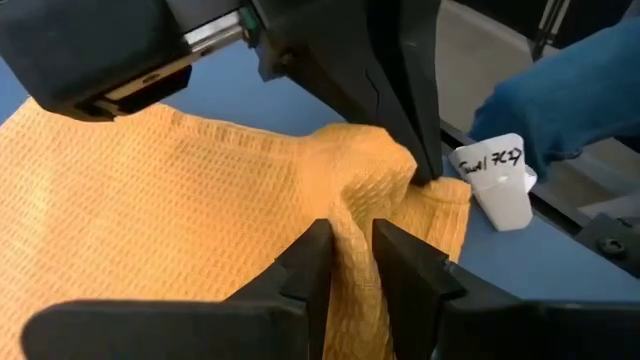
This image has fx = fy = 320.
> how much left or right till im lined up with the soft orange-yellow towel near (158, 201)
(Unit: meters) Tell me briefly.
Should be 0.082 metres to the left.
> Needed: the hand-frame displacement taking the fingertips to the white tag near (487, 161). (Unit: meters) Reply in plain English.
0.054 metres to the right, 0.020 metres up and 0.024 metres forward, relative to the hand.
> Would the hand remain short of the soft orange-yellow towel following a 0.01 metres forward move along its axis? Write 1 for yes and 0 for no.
1
